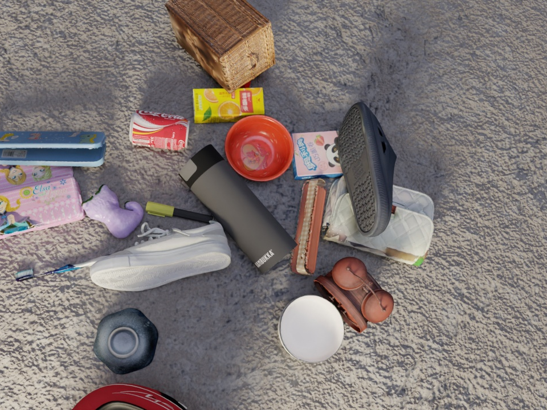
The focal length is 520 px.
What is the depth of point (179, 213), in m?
0.950
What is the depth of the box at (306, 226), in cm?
97.5
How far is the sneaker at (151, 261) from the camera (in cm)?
91.0
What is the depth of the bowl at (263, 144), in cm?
98.7
